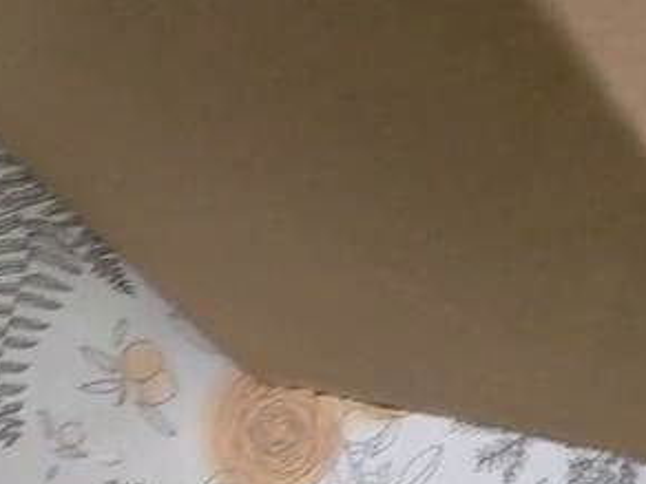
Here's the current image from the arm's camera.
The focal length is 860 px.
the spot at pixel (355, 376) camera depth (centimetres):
16.6
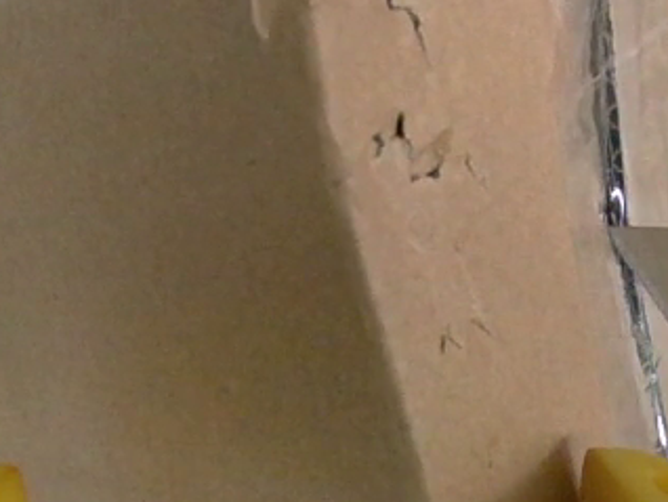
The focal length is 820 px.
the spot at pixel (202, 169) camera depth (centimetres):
7.4
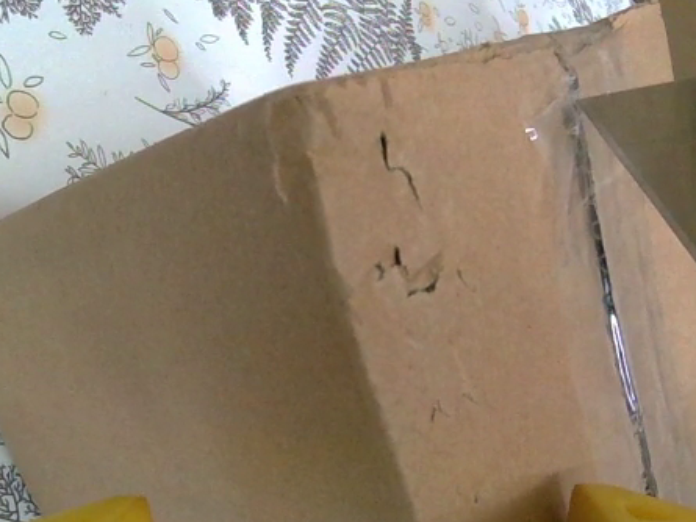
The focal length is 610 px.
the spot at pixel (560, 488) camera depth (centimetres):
9.1
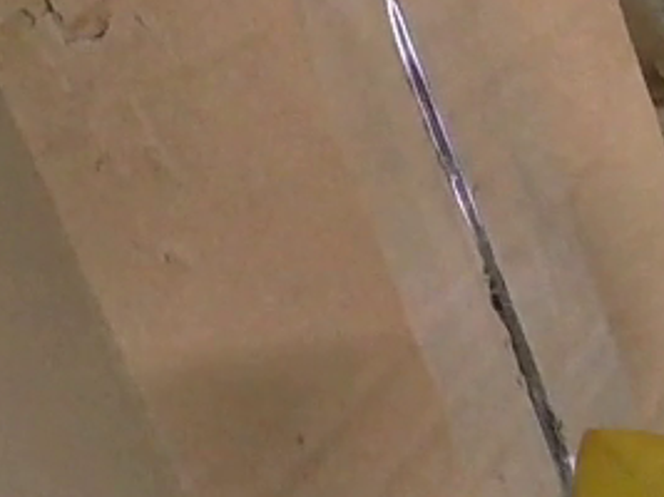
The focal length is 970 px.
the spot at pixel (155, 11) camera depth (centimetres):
11.5
